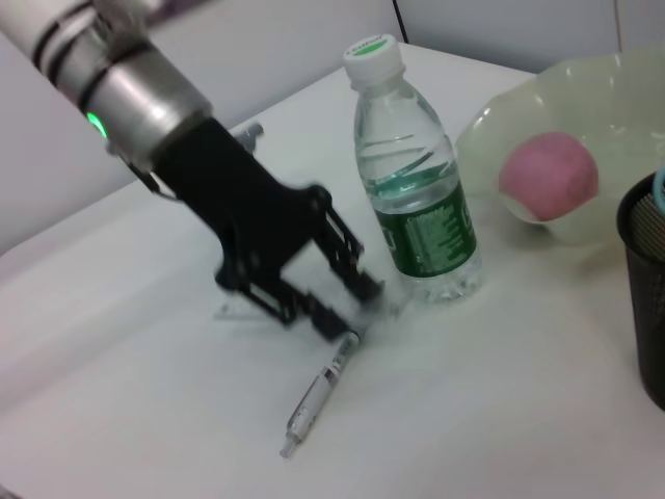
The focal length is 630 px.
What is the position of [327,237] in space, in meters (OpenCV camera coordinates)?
(-0.007, -0.008, 0.377)

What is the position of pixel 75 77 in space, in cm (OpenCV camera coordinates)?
(-13.5, -8.9, 32.4)

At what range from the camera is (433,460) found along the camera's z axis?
13.37 inches

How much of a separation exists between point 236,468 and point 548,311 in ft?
0.703

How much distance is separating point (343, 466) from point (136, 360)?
222mm

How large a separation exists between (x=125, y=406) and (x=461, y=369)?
24.7 cm

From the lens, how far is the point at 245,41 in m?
0.804

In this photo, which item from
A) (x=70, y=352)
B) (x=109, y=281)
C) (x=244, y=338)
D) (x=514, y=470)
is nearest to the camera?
(x=514, y=470)

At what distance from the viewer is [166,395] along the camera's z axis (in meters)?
0.457

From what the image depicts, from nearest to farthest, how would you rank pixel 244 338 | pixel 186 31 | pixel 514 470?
1. pixel 514 470
2. pixel 244 338
3. pixel 186 31

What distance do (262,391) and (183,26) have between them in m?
0.515

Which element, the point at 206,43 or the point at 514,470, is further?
the point at 206,43

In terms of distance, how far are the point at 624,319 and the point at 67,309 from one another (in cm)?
48.6

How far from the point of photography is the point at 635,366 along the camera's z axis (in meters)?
0.343

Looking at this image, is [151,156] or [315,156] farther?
[315,156]

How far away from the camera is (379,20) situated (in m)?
0.875

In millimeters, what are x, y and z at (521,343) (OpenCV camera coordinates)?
(110, 56, 383)

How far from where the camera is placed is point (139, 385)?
1.563 feet

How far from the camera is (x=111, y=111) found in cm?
32.6

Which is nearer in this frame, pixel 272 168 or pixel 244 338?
pixel 244 338

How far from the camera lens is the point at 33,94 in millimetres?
723

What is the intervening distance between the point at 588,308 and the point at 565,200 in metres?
0.077

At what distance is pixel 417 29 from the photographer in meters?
0.858
